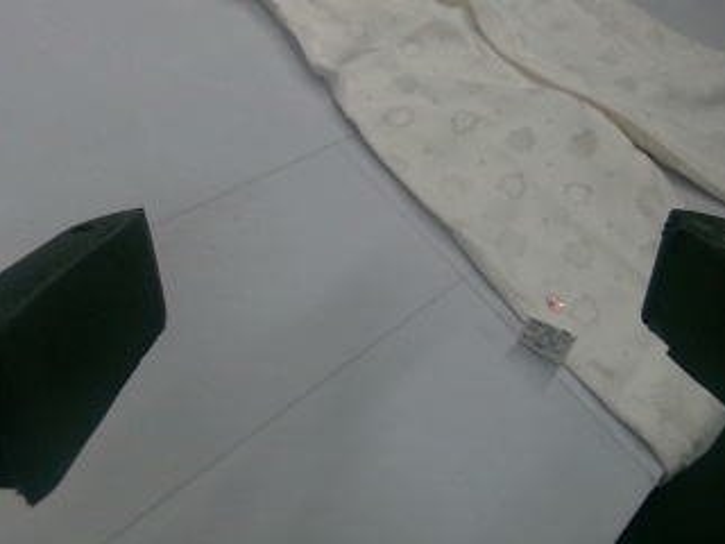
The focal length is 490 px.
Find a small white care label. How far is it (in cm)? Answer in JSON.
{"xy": [551, 341], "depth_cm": 19.3}
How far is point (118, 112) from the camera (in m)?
0.227
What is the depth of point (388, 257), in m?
0.214
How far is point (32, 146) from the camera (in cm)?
20.8
